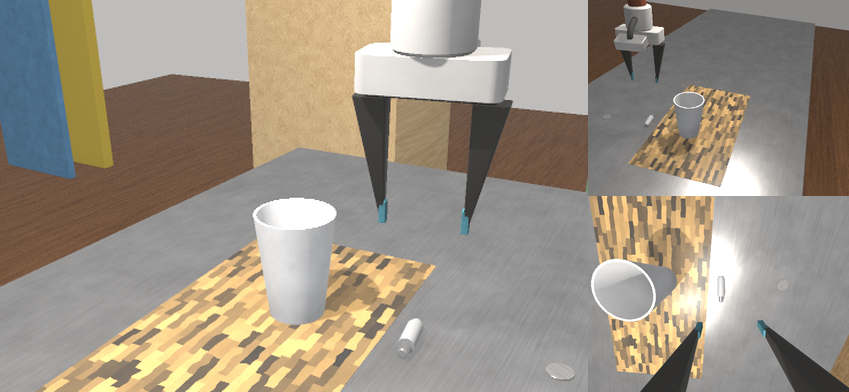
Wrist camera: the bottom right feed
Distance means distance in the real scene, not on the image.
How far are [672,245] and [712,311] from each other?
0.164 m

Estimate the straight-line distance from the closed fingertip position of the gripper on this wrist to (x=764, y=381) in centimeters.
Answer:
29.8

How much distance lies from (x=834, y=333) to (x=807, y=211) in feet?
0.913

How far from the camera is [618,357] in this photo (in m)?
0.311

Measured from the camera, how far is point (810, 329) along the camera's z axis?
27.9 centimetres

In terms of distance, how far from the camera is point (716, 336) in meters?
0.289

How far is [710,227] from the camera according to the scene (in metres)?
0.228

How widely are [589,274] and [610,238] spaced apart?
0.096 m

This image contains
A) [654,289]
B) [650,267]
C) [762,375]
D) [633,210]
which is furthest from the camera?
[762,375]

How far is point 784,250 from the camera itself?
0.776 feet

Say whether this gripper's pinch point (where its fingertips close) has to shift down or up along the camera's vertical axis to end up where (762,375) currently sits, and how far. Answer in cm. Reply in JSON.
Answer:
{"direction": "down", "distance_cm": 18.4}

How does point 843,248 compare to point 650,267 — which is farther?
point 843,248

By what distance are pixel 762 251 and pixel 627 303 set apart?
0.257 metres

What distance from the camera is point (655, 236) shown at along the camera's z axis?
23.4cm

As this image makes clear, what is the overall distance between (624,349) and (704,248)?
324mm

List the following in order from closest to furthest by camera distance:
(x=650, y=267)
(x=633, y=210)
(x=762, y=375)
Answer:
(x=650, y=267) < (x=633, y=210) < (x=762, y=375)

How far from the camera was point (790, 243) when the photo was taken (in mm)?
233

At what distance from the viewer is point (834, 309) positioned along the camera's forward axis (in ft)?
0.872

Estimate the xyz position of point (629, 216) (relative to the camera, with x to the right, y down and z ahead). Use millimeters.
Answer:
(-171, -148, 226)

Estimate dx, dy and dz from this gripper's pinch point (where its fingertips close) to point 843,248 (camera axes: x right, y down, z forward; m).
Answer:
(0.235, -0.124, 0.096)

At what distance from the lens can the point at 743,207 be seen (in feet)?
0.718

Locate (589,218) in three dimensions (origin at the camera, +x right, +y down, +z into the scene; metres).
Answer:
(-0.251, -0.147, 0.228)

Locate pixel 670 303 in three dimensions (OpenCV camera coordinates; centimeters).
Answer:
(-10.9, 2.0, 26.9)

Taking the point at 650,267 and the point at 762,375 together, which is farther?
the point at 762,375

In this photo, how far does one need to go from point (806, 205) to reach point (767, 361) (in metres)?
0.350

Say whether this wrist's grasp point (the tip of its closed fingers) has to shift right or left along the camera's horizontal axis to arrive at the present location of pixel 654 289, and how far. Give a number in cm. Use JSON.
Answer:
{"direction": "left", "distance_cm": 9.4}
